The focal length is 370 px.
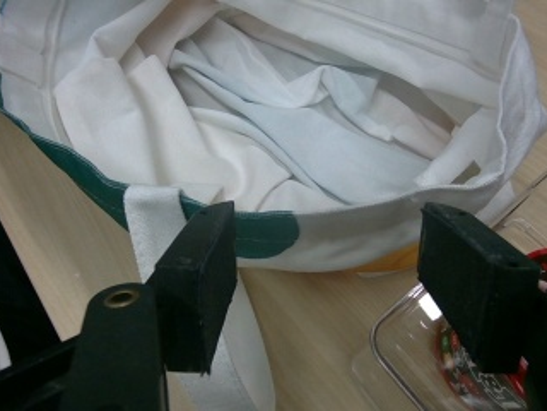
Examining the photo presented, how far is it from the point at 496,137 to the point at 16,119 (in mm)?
222

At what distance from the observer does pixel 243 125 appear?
10.33 inches

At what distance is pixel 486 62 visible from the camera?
196 mm

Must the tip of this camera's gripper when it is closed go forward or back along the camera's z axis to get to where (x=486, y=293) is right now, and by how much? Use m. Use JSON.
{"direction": "back", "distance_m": 0.042}

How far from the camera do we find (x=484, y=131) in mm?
176

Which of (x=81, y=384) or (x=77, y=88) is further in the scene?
(x=77, y=88)

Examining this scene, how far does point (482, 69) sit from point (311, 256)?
146mm

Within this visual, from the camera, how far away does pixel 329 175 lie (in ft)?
0.834

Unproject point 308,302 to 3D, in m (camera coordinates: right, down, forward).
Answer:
(0.021, 0.057, 0.219)

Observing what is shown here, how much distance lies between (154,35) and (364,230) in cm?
24.3

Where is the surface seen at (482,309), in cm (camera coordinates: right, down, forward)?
(4.2, 2.1, 7.1)

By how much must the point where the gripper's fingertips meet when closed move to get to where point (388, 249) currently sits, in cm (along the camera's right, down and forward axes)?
(3.2, 1.0, 4.0)

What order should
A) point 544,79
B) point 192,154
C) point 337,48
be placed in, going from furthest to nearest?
point 544,79 → point 337,48 → point 192,154

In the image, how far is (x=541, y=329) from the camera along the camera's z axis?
6.5cm

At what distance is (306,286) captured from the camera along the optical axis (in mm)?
223

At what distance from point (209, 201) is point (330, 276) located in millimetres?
87

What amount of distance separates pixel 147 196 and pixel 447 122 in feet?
0.704

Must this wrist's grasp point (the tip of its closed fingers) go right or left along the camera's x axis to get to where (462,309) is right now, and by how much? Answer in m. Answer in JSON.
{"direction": "right", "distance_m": 0.025}

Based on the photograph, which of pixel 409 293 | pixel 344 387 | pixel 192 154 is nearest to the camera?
pixel 344 387

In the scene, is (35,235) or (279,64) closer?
(35,235)

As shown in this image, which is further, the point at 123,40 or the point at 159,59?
the point at 159,59

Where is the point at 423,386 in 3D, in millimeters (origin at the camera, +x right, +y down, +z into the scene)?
(80, 96, 192)

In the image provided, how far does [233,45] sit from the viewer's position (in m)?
0.308

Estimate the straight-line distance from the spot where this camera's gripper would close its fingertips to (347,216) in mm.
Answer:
22

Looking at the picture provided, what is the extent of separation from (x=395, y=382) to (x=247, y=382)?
0.089 metres

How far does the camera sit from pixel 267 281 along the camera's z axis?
226 millimetres

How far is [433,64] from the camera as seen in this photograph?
0.759 ft
